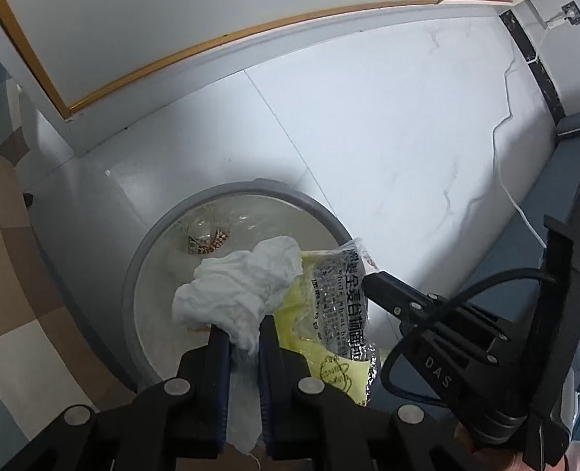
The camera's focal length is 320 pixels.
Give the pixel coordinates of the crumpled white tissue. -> (x=241, y=289)
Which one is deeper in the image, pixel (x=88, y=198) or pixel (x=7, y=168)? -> pixel (x=88, y=198)
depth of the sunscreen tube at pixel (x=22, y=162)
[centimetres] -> not found
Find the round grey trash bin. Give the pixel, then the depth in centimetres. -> (x=157, y=245), 21.5 centimeters
